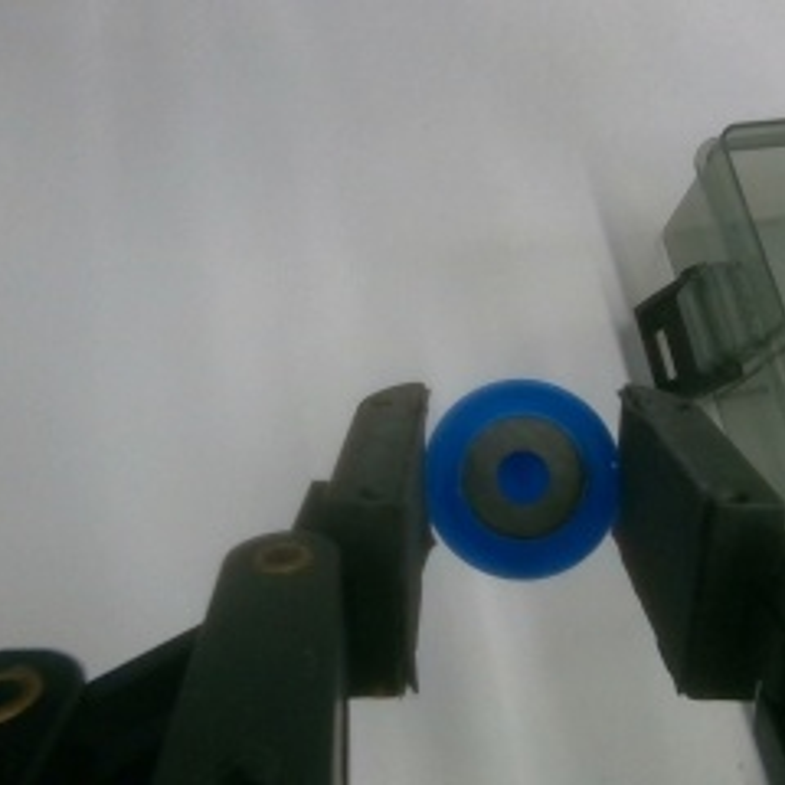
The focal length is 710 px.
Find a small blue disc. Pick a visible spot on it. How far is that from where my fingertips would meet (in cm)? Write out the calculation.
Where the fingertips would meet: at (512, 434), depth ≈ 11.2 cm
Small blue disc: at (511, 400), depth ≈ 8.6 cm
Ahead = object depth - fingertip depth = 8.6 - 11.2 = -2.6 cm
Right of the fingertips ≈ -0.2 cm
Down from the fingertips ≈ -0.6 cm
Distance = √(ahead² + right² + down²) = √((-2.6)² + (-0.2)² + (-0.6)²) = 2.7 cm
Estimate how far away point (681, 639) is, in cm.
7.3
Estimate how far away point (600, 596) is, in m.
0.160
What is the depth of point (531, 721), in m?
0.151
